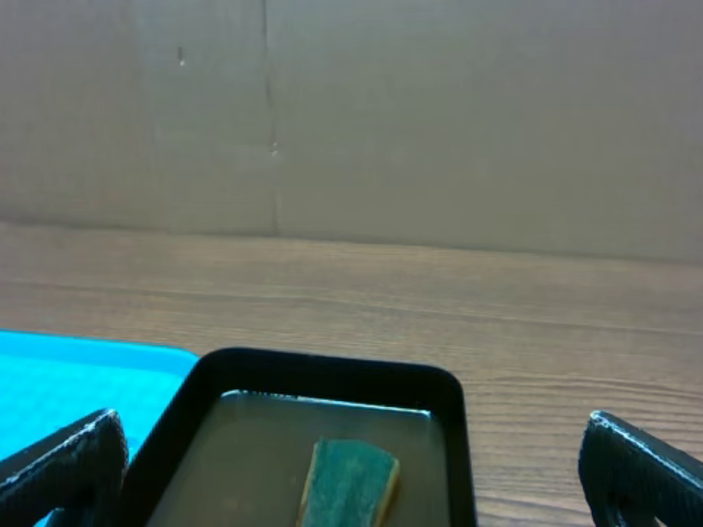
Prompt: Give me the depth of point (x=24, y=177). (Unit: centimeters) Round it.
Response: 64 cm

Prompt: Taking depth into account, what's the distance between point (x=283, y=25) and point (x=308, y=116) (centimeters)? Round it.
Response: 10 cm

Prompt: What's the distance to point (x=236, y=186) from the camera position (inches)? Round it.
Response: 24 in

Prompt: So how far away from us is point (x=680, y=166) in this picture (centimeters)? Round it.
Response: 55 cm

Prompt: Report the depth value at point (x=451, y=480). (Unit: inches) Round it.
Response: 12 in

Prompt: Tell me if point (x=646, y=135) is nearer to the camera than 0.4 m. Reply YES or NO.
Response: NO

